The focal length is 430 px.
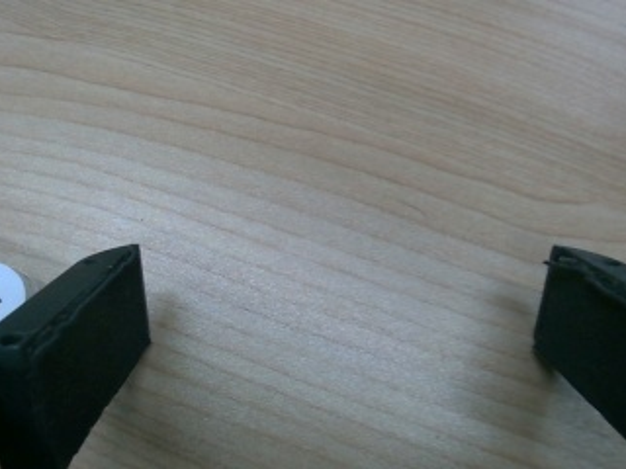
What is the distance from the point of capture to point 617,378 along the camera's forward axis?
67 millimetres

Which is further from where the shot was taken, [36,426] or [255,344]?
[255,344]

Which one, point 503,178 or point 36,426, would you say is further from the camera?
point 503,178

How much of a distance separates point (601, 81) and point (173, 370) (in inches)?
5.76

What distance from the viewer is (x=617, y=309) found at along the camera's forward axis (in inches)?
2.58

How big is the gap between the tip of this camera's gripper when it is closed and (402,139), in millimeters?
39

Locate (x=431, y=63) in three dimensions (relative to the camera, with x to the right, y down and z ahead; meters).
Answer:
(0.037, -0.053, 0.132)

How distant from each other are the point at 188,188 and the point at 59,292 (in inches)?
2.05

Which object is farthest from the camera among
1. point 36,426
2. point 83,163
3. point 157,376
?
point 83,163

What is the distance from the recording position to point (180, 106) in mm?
123

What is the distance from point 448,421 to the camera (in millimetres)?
91

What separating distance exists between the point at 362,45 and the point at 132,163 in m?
0.08

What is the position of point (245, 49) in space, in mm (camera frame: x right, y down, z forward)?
(-21, -58, 133)

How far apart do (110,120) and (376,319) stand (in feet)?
0.30

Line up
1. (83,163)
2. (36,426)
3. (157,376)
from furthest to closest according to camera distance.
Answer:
(83,163)
(157,376)
(36,426)

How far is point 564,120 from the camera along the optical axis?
0.407ft

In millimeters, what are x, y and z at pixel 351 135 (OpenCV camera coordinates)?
(11, -28, 120)

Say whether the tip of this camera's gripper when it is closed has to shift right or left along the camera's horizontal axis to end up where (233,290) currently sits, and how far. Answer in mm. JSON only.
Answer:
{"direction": "left", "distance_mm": 25}

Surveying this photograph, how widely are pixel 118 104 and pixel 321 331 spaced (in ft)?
0.29

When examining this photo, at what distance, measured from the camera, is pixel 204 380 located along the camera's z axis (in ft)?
0.30

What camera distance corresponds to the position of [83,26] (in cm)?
13.6

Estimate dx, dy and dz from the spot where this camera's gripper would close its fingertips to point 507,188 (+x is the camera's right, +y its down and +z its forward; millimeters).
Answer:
(46, -19, 2)

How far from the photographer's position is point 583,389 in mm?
74

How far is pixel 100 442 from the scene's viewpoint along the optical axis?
0.287 ft

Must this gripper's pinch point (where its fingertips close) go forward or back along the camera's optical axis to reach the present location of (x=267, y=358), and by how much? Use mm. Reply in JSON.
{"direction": "back", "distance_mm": 17}

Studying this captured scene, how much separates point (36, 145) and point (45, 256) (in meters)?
0.04

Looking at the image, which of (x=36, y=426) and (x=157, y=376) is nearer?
(x=36, y=426)
